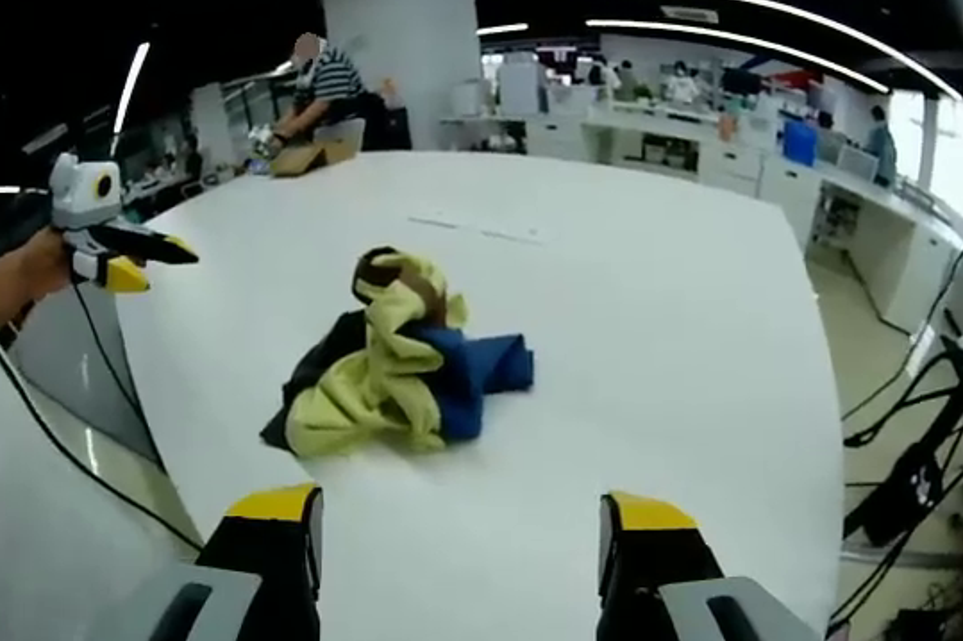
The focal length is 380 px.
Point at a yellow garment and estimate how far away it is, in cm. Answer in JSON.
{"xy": [368, 393], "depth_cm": 29.1}
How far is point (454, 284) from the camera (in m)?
0.492
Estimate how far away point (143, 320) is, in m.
0.522
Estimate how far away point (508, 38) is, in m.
4.765
